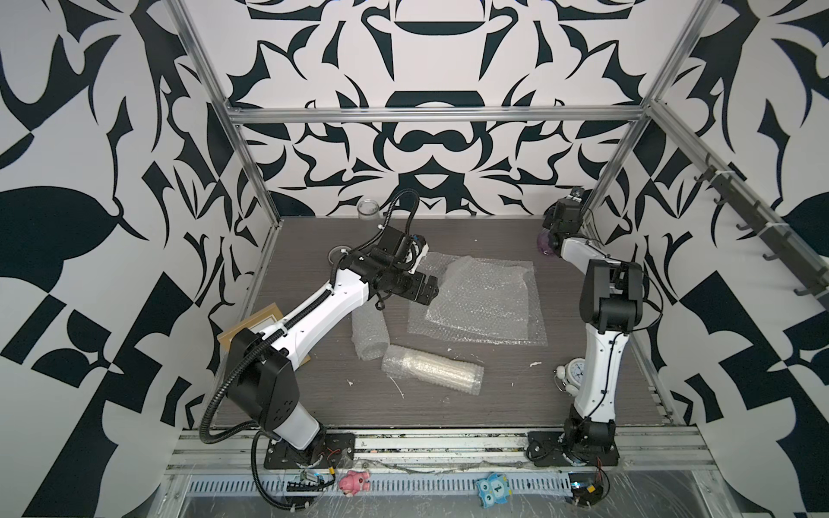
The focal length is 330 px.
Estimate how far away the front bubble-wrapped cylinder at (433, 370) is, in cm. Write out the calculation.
Edges: (430, 386), (436, 354)
Physical span ~ 8.0 cm
Span in pixels = sqrt((436 - 430)**2 + (386 - 354)**2) = 33 px
Depth = focal length * physical span / span in pixels = 330 * 8.0 / 33 = 80.0 cm
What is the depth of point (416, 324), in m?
0.94
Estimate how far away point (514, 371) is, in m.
0.88
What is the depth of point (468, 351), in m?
0.91
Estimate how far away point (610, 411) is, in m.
0.65
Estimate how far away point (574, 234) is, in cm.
85.1
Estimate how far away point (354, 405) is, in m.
0.83
